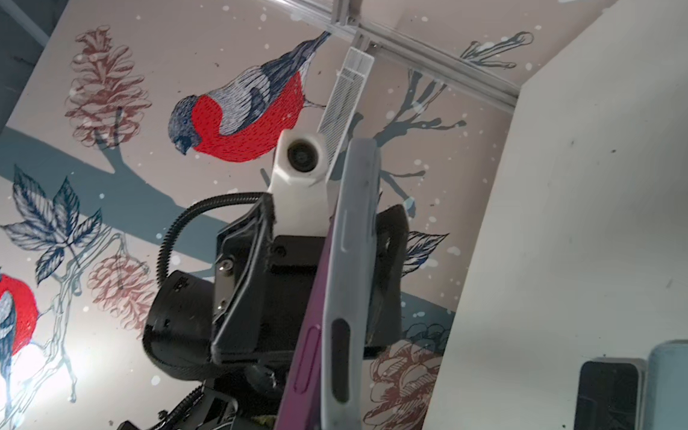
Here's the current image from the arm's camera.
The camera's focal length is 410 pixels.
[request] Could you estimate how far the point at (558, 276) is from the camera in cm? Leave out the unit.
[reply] 50.1
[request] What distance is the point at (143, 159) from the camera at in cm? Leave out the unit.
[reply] 81.2
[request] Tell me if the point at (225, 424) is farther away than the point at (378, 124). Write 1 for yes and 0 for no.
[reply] 0
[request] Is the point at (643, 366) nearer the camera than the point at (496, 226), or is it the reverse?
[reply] point at (643, 366)
